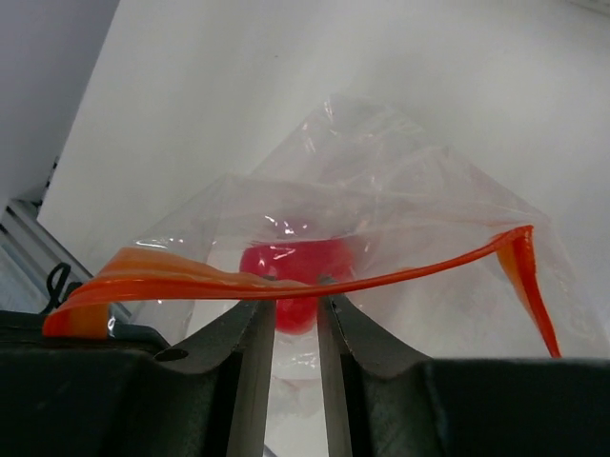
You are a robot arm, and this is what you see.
does the spot at x=518, y=133 exceed 110 mm in distance from the camera
Answer: yep
How far away does the spot at x=277, y=385 sit from the point where this was shot? (Unit: millimetres)
Answer: about 310 mm
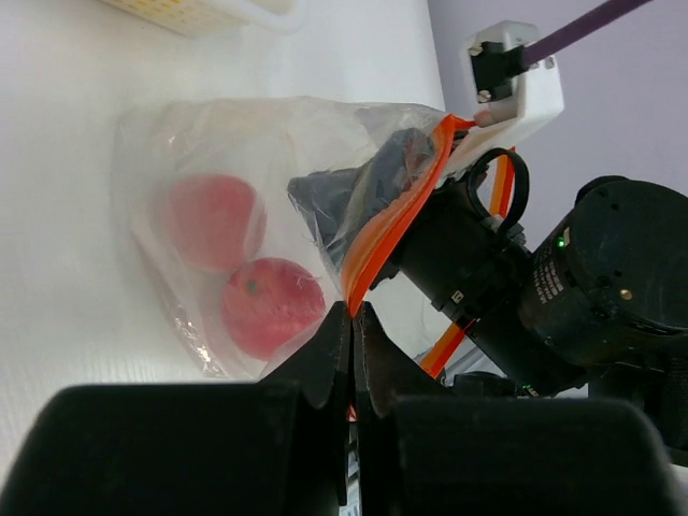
does the spot at x=532, y=373 exceed 100 mm in distance from the camera
Answer: yep
How far away does the spot at x=667, y=374 sit from the point where this was shot? (Unit: millimetres)
Answer: about 175 mm
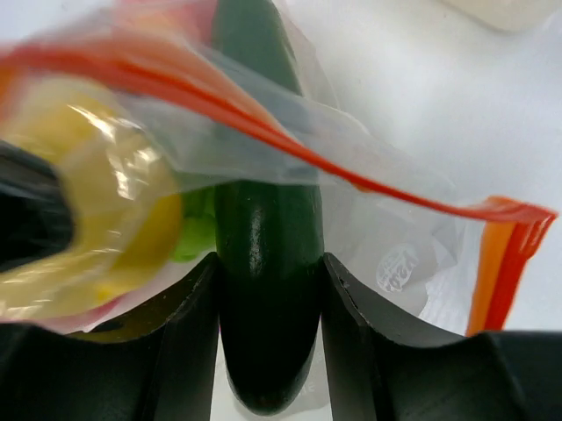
does the spot at x=275, y=349 exceed 300 mm in distance from the camera
Answer: nope
How far away does the spot at x=377, y=53 sit from the point where this was shot? (Unit: millimetres)
Answer: about 204 mm
